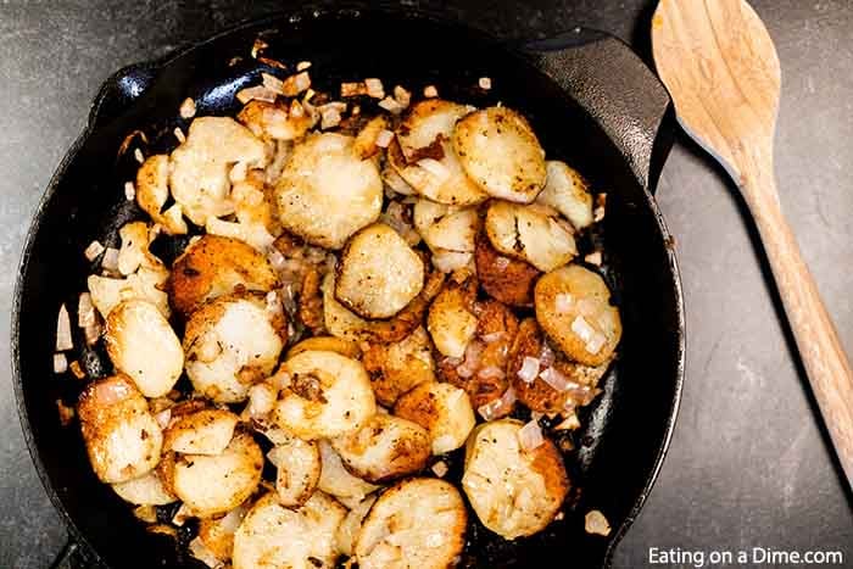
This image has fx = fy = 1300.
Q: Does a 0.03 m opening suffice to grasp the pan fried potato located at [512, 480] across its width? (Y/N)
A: N.
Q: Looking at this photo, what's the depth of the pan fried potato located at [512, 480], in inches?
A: 24.5 in, roughly.
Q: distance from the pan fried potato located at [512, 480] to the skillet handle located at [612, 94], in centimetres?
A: 19.3 cm or so.
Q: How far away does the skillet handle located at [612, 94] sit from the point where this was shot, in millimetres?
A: Approximately 633 mm.
